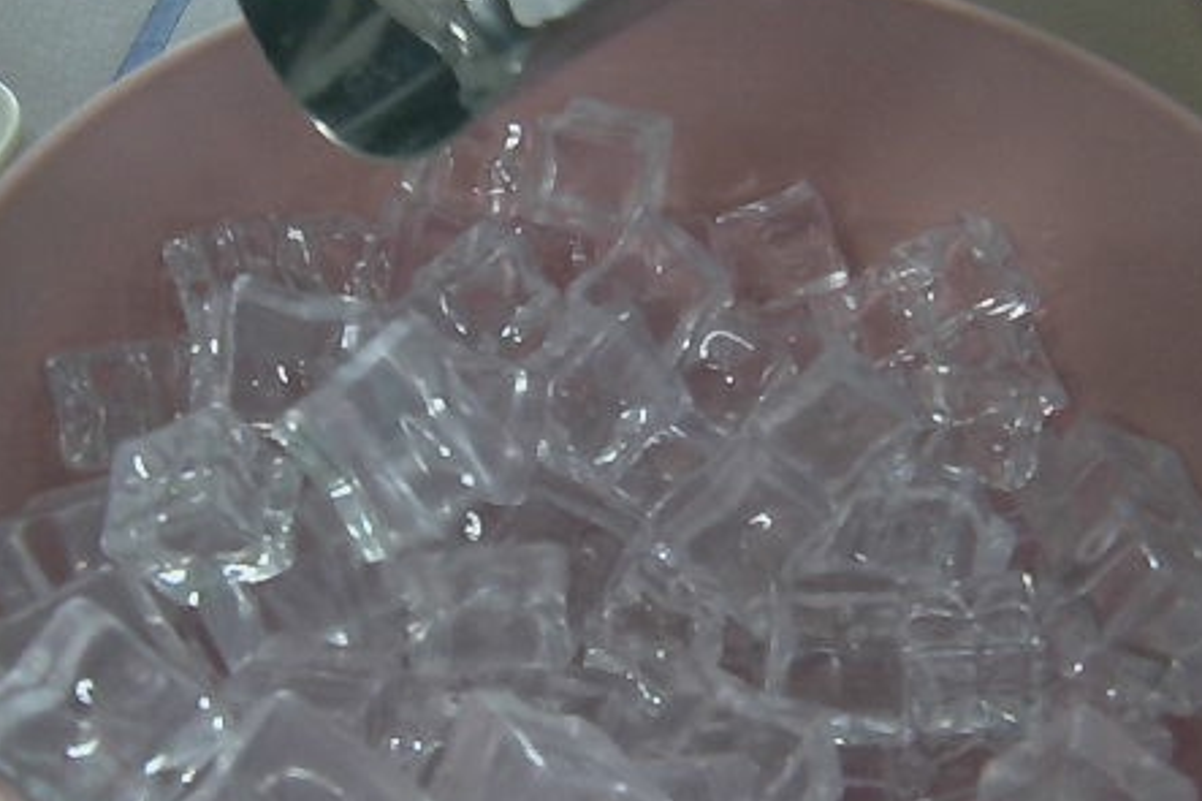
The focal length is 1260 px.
- The ice at pixel [202, 495] — how wide is it in reality (centimetres)? Digits only.
= 2.7
